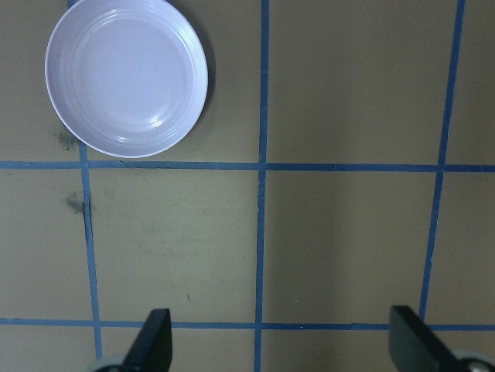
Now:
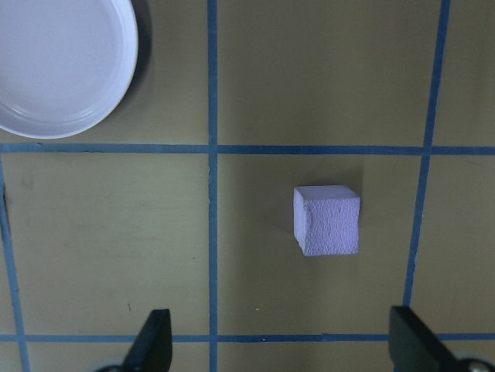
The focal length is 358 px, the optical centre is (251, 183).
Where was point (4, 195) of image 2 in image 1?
[89, 203]
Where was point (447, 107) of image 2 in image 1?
[458, 132]
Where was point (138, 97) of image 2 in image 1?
[203, 124]
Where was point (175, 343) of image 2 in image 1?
[225, 330]
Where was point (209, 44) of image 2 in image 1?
[261, 82]
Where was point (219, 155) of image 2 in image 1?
[267, 171]
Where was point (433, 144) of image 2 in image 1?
[446, 163]
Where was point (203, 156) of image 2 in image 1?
[254, 172]
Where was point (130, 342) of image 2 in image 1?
[187, 328]
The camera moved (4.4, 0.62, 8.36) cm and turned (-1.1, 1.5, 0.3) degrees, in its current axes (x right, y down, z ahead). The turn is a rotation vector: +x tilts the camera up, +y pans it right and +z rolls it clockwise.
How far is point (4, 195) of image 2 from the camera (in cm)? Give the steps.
Match in image 1: (89, 203)
Lens distortion: small
Corrected for the turn = (89, 203) rotated by (1.1, -1.5, -0.3) degrees = (78, 197)
Shift in x = 78 - 4 = 74 px
Pixels from centre = 78 - 251 = -173 px
Depth = (focal length * move right - pixels from centre * move ahead) / shift = (358 * 4.4 - (-173) * 8.36) / 74 = (1575.2 - (-1446.28)) / 74 = 3021.48 / 74 = 40.8 cm
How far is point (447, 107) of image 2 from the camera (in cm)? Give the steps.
Match in image 1: (458, 132)
Lens distortion: small
Corrected for the turn = (458, 132) rotated by (1.1, -1.5, -0.3) degrees = (446, 125)
Shift in y = 125 - 107 = 18 px
Pixels from centre = 125 - 183 = -58 px
Depth = (focal length * move down - pixels from centre * move ahead) / shift = (358 * 0.62 - (-58) * 8.36) / 18 = (221.96 - (-484.88)) / 18 = 706.84 / 18 = 39.3 cm
